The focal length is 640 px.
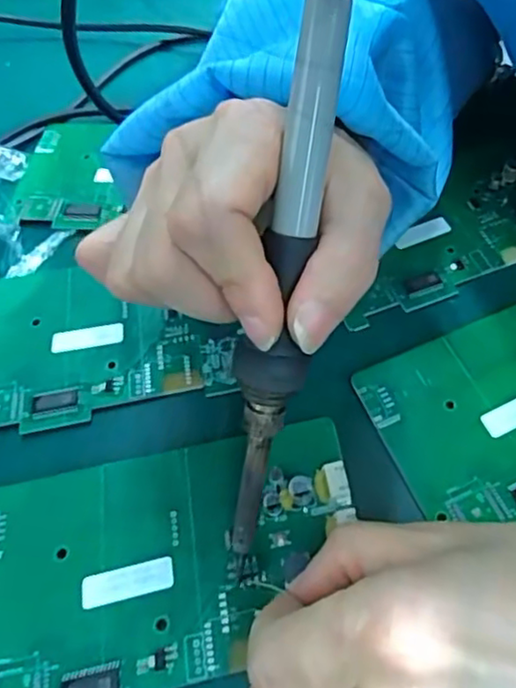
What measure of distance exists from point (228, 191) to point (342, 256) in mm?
37

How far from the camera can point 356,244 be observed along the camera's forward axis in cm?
17.8

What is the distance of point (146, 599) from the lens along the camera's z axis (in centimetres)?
22.8

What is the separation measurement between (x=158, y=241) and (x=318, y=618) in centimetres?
10.1

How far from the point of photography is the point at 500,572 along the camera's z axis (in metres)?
0.144

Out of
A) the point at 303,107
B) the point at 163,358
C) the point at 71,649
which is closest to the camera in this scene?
the point at 303,107

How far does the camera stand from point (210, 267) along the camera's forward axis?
17.0 cm

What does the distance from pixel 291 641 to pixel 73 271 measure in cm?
21.0

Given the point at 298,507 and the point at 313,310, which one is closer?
the point at 313,310

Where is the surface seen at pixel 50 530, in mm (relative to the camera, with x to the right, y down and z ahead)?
(-72, 63, 245)

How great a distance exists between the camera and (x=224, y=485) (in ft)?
0.805

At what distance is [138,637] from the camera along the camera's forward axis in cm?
22.2

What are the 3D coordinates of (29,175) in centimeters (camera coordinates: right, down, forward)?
(-12.2, -9.4, 35.6)

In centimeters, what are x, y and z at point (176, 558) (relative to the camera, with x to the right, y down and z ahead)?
(-2.7, 7.2, 23.4)

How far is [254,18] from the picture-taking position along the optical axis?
0.865ft

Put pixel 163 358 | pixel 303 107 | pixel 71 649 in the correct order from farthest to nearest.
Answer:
pixel 163 358 → pixel 71 649 → pixel 303 107

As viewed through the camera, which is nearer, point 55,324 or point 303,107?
point 303,107

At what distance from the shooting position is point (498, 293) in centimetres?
28.0

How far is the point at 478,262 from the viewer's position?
0.290m

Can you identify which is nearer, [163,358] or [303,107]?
[303,107]

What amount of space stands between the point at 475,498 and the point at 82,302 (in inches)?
7.44

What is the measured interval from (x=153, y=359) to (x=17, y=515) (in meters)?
0.076
